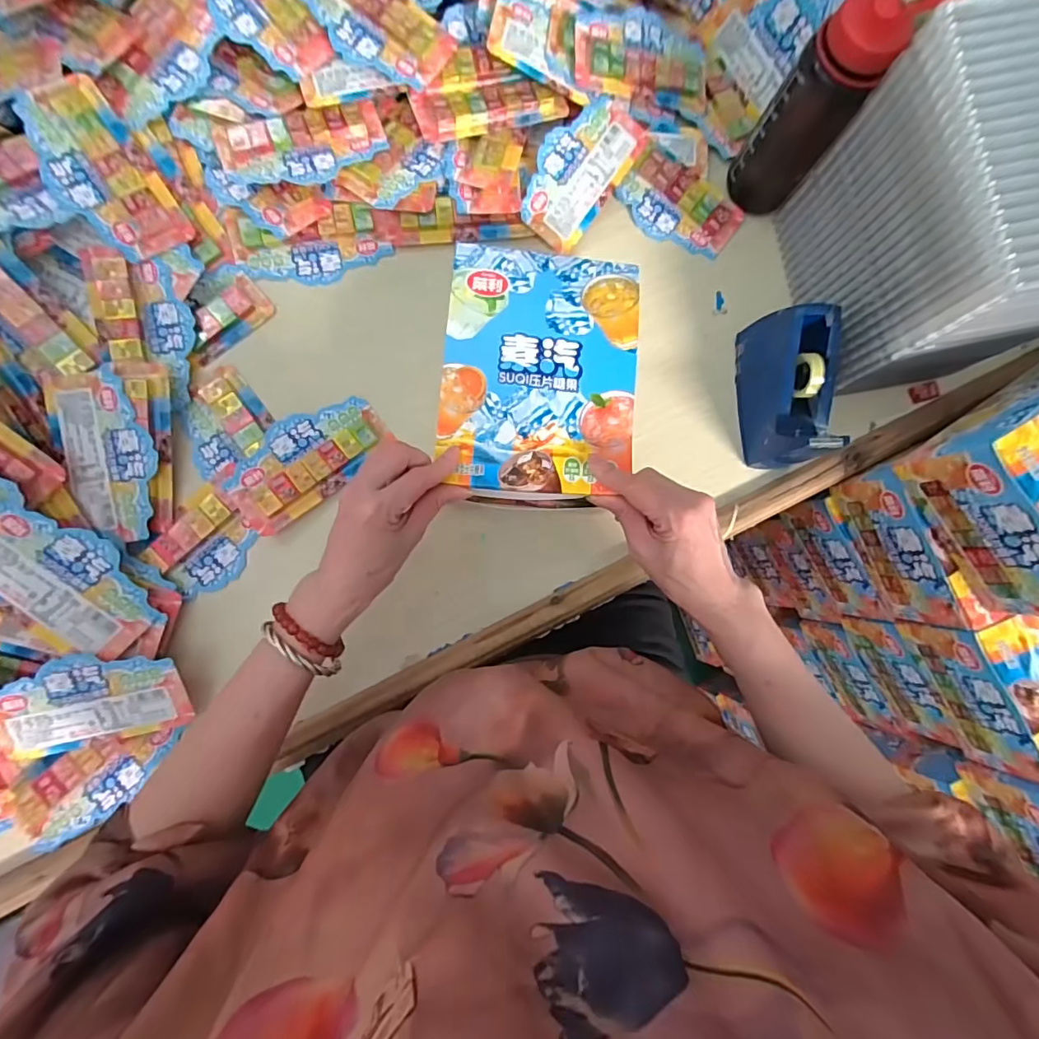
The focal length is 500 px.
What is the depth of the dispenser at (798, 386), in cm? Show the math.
Edges: (791, 306), (791, 466)
True size ≈ 14.8 cm
Size in pixels = 466 - 306 = 160 px
Distance = focal length × true size / size in pixels = 500 × 14.8 / 160 = 46.2 cm
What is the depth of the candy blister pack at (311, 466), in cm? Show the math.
Edges: (235, 511), (370, 406)
True size ≈ 15.5 cm
Size in pixels = √((370 - 235)² + (511 - 406)²) = 171 px
Distance = focal length × true size / size in pixels = 500 × 15.5 / 171 = 45.3 cm
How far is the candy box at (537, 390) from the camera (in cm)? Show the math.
Edges: (535, 251), (535, 505)
True size ≈ 19.8 cm
Size in pixels = 505 - 251 = 254 px
Distance = focal length × true size / size in pixels = 500 × 19.8 / 254 = 39.0 cm
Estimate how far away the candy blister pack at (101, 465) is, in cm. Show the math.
Edges: (85, 374), (135, 543)
True size ≈ 15.2 cm
Size in pixels = √((135 - 85)² + (543 - 374)²) = 176 px
Distance = focal length × true size / size in pixels = 500 × 15.2 / 176 = 43.2 cm
